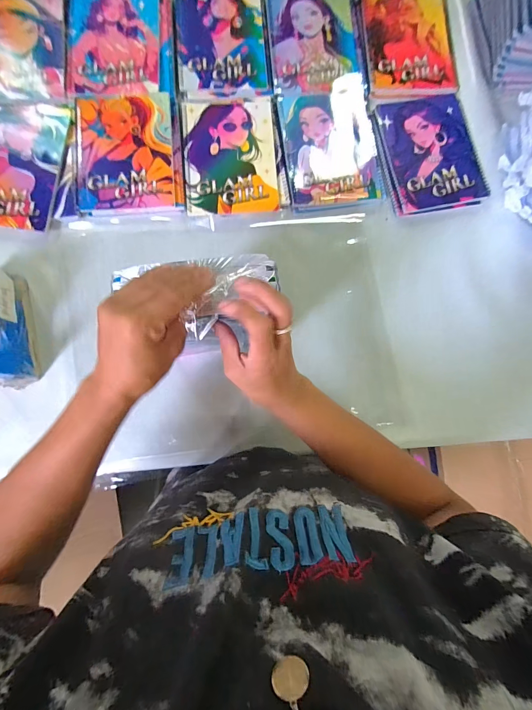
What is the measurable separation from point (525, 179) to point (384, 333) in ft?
1.043

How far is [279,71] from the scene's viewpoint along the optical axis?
53.9cm

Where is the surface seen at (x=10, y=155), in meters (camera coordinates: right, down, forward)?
(-0.402, -0.314, 0.500)

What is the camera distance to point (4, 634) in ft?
0.672

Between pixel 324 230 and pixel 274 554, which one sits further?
pixel 324 230

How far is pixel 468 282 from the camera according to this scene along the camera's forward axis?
521mm

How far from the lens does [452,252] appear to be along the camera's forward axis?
52.9 cm

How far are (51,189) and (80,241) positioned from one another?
3.70 inches

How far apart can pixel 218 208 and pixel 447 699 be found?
55.3cm

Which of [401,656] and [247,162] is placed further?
[247,162]

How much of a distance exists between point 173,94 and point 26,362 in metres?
0.487

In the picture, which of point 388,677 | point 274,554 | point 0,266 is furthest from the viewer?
point 0,266

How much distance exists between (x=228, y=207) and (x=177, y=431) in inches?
14.18

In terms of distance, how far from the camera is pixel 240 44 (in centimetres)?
54.3

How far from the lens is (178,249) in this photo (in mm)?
511

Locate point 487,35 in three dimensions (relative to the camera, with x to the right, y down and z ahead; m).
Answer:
(0.387, -0.558, 0.555)

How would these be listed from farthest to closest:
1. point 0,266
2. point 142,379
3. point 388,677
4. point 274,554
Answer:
point 0,266 → point 142,379 → point 274,554 → point 388,677

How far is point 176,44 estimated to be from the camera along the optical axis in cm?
53.6

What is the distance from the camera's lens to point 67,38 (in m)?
0.528

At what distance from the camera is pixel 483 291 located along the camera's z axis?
0.516 m

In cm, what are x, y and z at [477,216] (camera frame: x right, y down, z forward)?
(35.4, -23.1, 53.2)

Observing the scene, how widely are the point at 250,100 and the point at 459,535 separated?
66.3cm

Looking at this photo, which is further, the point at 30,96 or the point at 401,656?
the point at 30,96
